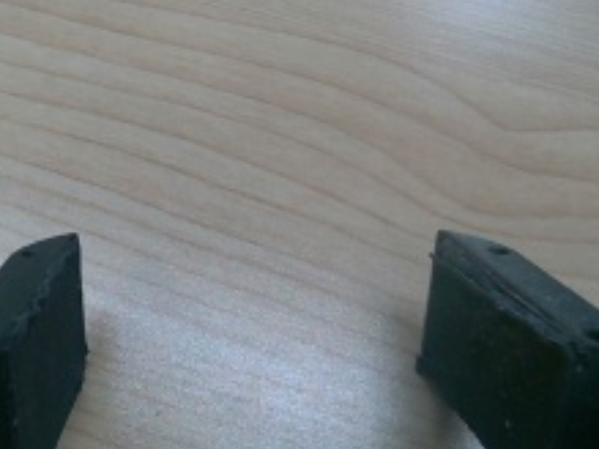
Distance from camera: which is greater, the surface at (255, 420) or the surface at (400, 146)? -> the surface at (400, 146)
The surface at (496, 294) and the surface at (573, 78): which is further from the camera? -> the surface at (573, 78)
Estimate depth: the surface at (272, 23). Report lengths in inches. -> 6.1 inches
please estimate depth for the surface at (269, 255)
Report lengths in inches. -> 4.7 inches
Taking depth into account, what's the distance between the surface at (496, 294) and the surface at (400, 146)? Report lengths in inches. -> 2.5 inches
Give me the depth of the surface at (143, 138). Report lengths in inches. -> 5.2 inches
